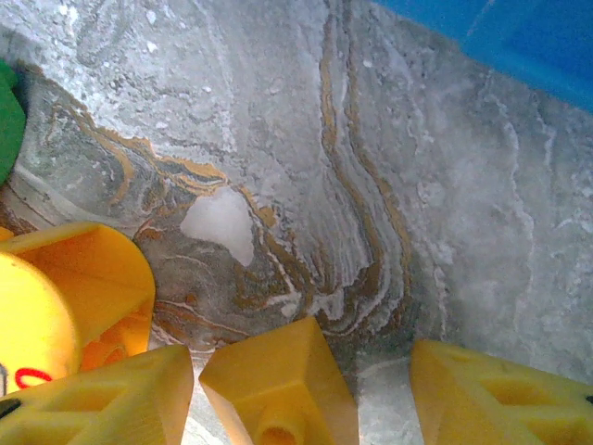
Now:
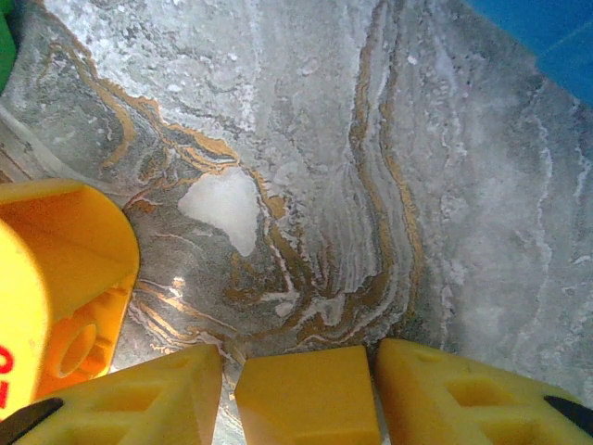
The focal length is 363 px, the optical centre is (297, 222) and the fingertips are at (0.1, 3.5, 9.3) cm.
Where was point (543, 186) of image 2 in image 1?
[512, 159]
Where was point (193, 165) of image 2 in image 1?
[187, 190]
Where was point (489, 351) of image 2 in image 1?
[490, 324]
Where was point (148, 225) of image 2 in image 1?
[157, 250]
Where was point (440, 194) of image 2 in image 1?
[415, 181]
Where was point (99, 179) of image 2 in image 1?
[109, 215]
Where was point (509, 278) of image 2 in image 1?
[496, 251]
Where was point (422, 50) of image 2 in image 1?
[375, 53]
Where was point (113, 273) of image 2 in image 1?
[131, 297]
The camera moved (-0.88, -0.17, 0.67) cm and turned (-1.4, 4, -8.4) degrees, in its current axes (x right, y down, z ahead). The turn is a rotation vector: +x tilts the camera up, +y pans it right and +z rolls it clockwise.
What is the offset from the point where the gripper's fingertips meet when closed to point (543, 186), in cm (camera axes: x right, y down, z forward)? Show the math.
In image 1: (512, 159)
Lens distortion: small
Without the rotation = (512, 159) rotated by (1.4, -4, 8.4) degrees = (487, 182)
Parallax in x = 487 - 543 = -56 px
Pixels from centre = 487 - 297 = 190 px
Depth = (focal length · move right - pixels from centre · move ahead) / parallax = (363 · (-0.88) - 190 · 0.67) / (-56) = (-319.44 - 127.3) / (-56) = -446.74 / (-56) = 8.0 cm
Right of the camera = (x - centre x) · depth / focal length = (543 - 297) · 8.0 / 363 = 5.4 cm
Down from the camera = (y - centre y) · depth / focal length = (186 - 222) · 8.0 / 363 = -0.8 cm
From the fingertips = (right, down, depth) - fingertips = (5.4, -0.8, 8.0) - (0.1, 3.5, 9.3) = (5.3, -4.3, -1.3) cm
Would the fingertips close on that exact spot? no
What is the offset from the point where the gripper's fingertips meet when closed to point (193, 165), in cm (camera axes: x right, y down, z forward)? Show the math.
In image 1: (187, 190)
Lens distortion: small
Without the rotation = (187, 190) rotated by (1.4, -4, 8.4) degrees = (165, 162)
Parallax in x = 165 - 193 = -28 px
Pixels from centre = 165 - 297 = -132 px
Depth = (focal length · move right - pixels from centre · move ahead) / parallax = (363 · (-0.88) - (-132) · 0.67) / (-28) = (-319.44 - (-88.44)) / (-28) = -231 / (-28) = 8.2 cm
Right of the camera = (x - centre x) · depth / focal length = (193 - 297) · 8.2 / 363 = -2.3 cm
Down from the camera = (y - centre y) · depth / focal length = (165 - 222) · 8.2 / 363 = -1.3 cm
From the fingertips = (right, down, depth) - fingertips = (-2.3, -1.3, 8.2) - (0.1, 3.5, 9.3) = (-2.4, -4.8, -1.1) cm
Would the fingertips close on that exact spot? no
